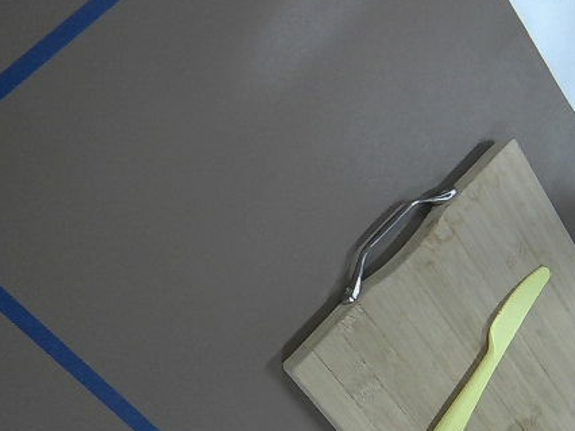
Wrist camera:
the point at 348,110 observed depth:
16.8 inches
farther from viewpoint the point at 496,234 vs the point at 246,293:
the point at 496,234
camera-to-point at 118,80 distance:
14.1 inches
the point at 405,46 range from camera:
17.5 inches
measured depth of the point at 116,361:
14.3 inches
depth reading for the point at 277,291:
16.1 inches
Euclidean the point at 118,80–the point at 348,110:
6.0 inches
